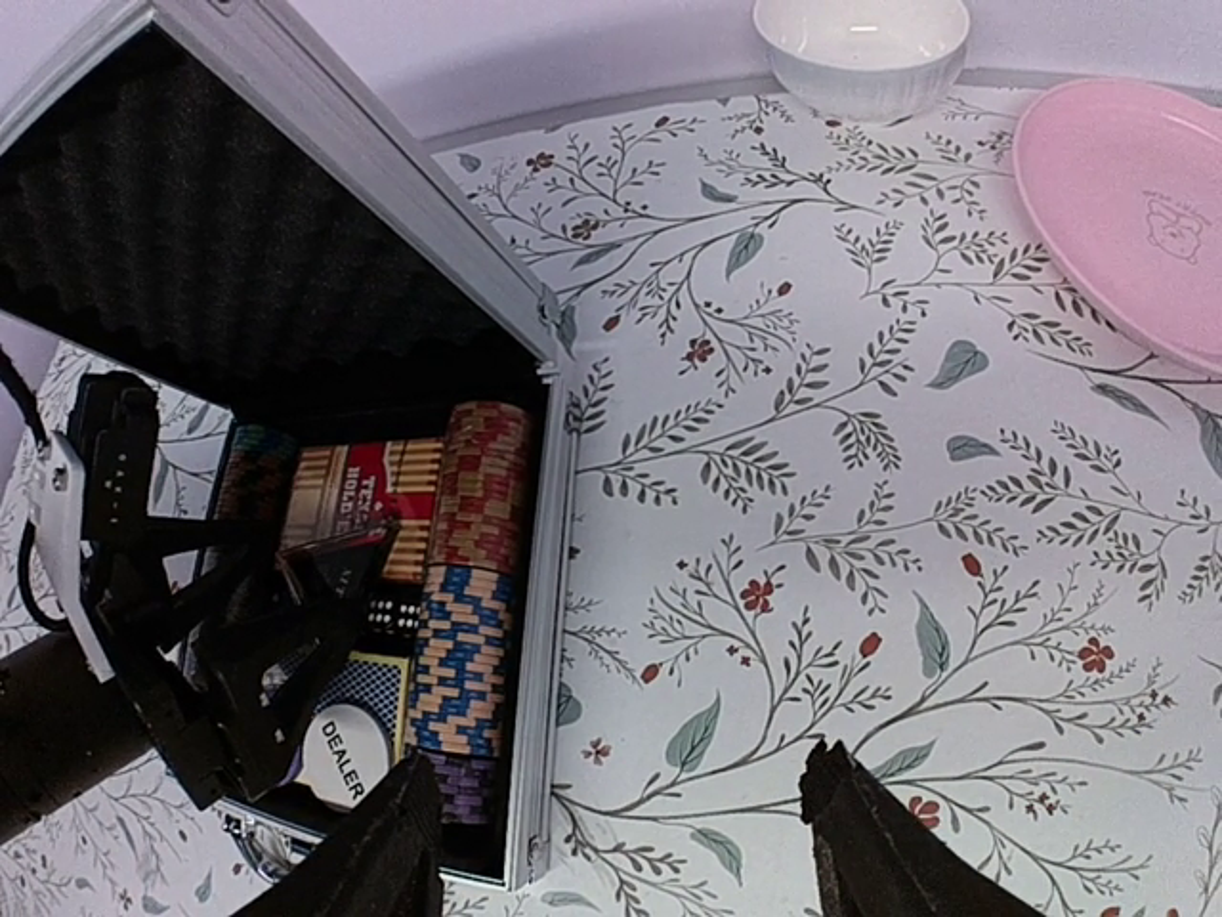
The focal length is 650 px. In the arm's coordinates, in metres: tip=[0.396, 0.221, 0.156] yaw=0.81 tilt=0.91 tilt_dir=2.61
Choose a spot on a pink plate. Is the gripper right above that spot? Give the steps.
Pink plate: at (1117, 157)
Spot straight below the gripper: (734, 756)
Error right in the picture ≈ 0.247 m
Error up in the picture ≈ 0.255 m
Picture right, in the arm's axes = (cos(yaw), sin(yaw)) = (cos(0.81), sin(0.81)) = (0.689, 0.724)
Picture up, in the arm's axes = (-sin(yaw), cos(yaw)) = (-0.724, 0.689)
Move = error right * picture right + error up * picture up = 0.247 * (0.689, 0.724) + 0.255 * (-0.724, 0.689) = (-0.014, 0.355) m
New position = tip + move = (0.396, 0.221) + (-0.014, 0.355) = (0.382, 0.576) m
Length of the move = sqrt((-0.014)^2 + 0.355^2) = 0.355 m
Lined up (within 0.02 m)? 0.355 >= 0.02, so no
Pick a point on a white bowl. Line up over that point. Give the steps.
White bowl: at (825, 37)
Spot straight below the gripper: (734, 756)
Error right in the picture ≈ 0.101 m
Error up in the picture ≈ 0.353 m
Picture right, in the arm's axes = (cos(yaw), sin(yaw)) = (cos(0.81), sin(0.81)) = (0.689, 0.724)
Picture up, in the arm's axes = (-sin(yaw), cos(yaw)) = (-0.724, 0.689)
Move = error right * picture right + error up * picture up = 0.101 * (0.689, 0.724) + 0.353 * (-0.724, 0.689) = (-0.186, 0.316) m
New position = tip + move = (0.396, 0.221) + (-0.186, 0.316) = (0.210, 0.537) m
Length of the move = sqrt((-0.186)^2 + 0.316^2) = 0.367 m
Lined up to begin with (within 0.02 m)? 0.367 >= 0.02, so no
